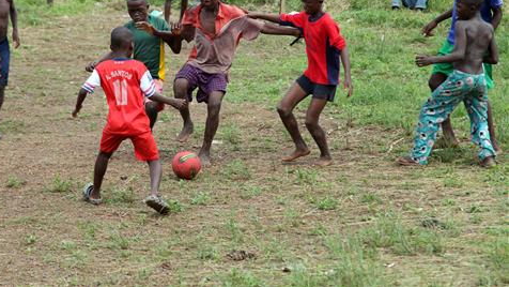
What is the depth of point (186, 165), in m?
13.945
